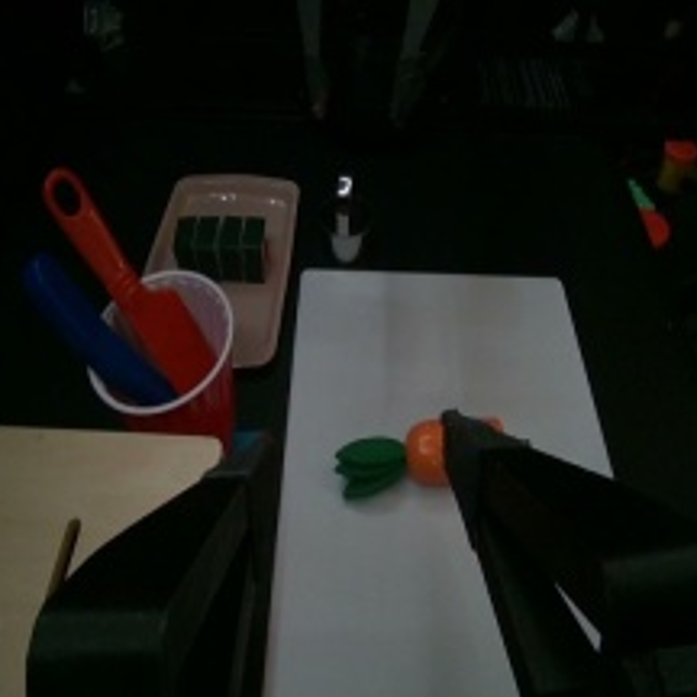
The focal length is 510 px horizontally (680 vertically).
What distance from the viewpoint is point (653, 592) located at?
0.234 feet

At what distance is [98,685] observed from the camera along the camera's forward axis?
6.8 centimetres

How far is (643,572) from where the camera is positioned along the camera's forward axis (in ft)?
0.237

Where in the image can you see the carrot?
(421, 450)

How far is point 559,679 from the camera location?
3.95 inches
